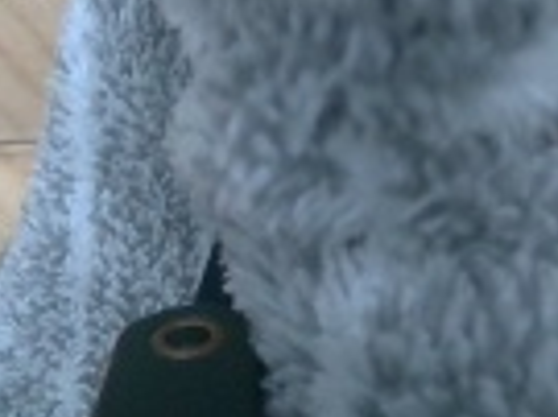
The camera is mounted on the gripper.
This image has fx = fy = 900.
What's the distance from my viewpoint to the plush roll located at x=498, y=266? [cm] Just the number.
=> 6.0
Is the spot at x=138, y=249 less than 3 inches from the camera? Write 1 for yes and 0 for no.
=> 0
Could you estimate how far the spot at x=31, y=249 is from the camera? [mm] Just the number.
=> 113
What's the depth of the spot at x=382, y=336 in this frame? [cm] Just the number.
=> 6.2
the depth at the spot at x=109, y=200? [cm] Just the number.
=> 10.7
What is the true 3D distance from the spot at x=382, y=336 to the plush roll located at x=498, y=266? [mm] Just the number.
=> 9
